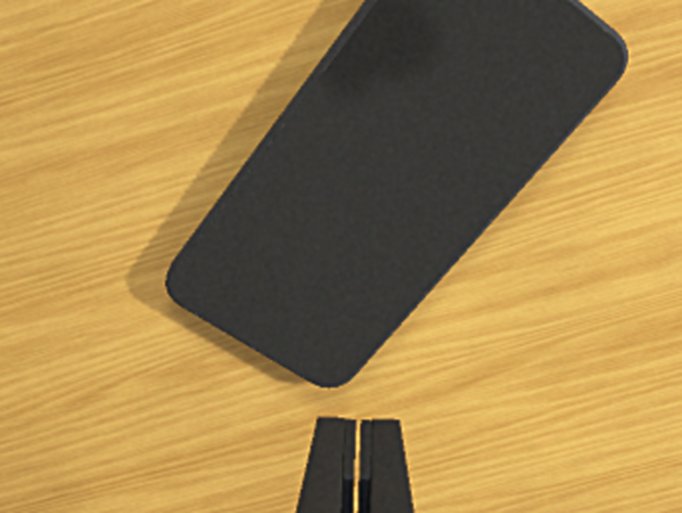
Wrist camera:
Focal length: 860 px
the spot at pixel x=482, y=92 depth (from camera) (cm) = 25.1
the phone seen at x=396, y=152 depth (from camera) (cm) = 26.1
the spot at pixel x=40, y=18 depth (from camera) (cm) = 25.0
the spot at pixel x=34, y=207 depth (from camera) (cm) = 27.9
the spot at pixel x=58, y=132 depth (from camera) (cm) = 26.7
